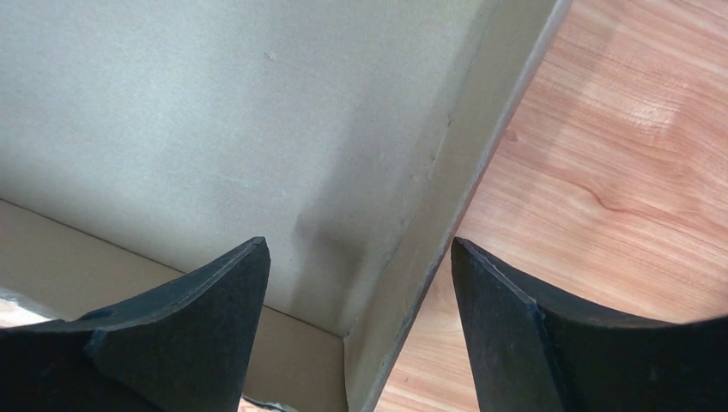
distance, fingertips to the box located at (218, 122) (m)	0.086
